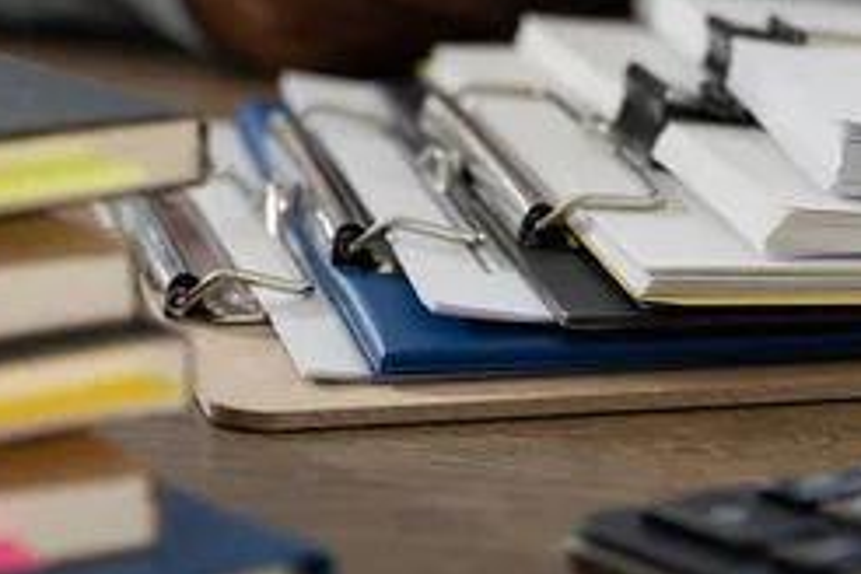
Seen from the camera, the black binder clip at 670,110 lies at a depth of 723 mm.
